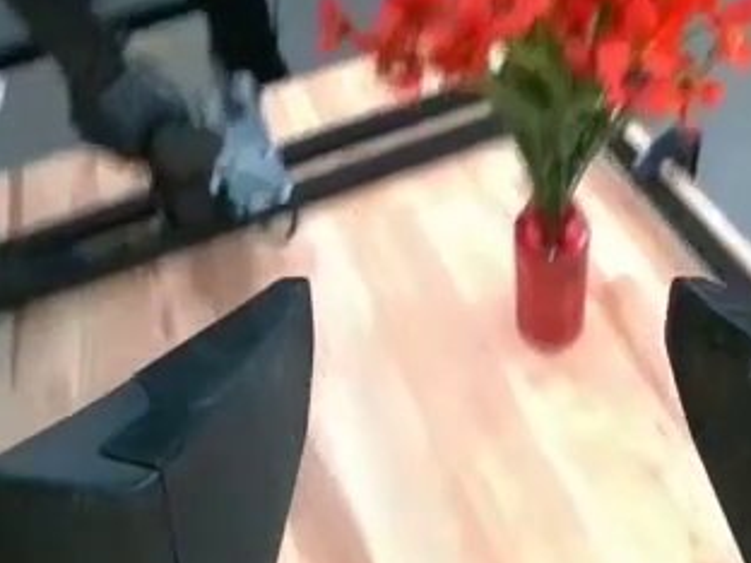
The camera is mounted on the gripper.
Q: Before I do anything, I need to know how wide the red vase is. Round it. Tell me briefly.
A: The physical width of the red vase comes out to 5 cm.
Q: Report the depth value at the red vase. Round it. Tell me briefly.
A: The camera sees the red vase at a depth of 52 cm.
